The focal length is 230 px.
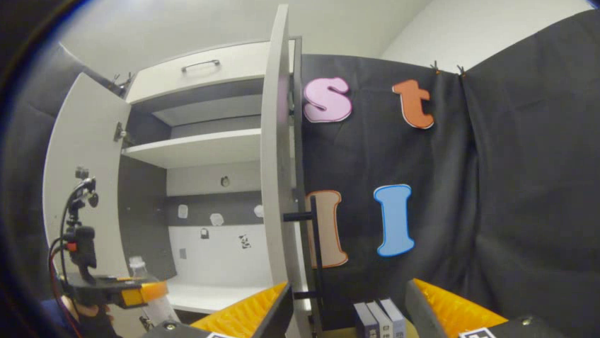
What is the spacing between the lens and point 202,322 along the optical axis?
0.08 m

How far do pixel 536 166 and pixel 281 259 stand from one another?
84.5 centimetres

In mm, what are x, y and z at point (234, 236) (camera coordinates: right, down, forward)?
(-237, 256, 739)

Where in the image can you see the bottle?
(138, 266)

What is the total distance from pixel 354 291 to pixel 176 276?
687mm

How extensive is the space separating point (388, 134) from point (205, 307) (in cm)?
85.6

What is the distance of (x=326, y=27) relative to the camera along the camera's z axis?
63.80 inches

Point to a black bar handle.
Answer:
(317, 246)

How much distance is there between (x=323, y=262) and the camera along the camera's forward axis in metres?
0.73

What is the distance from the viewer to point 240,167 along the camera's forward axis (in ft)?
2.57

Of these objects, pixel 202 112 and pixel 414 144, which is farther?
pixel 414 144

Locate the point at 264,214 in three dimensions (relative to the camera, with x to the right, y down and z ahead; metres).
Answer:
(-0.033, 0.045, 0.199)

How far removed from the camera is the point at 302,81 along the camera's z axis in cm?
85.2

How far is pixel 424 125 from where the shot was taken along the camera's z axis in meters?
0.81

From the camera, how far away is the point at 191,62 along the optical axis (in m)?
0.53

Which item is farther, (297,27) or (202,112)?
(297,27)

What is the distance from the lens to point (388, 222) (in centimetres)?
74.3

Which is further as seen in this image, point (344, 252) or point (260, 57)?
point (344, 252)

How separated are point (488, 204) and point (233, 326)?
96.9cm
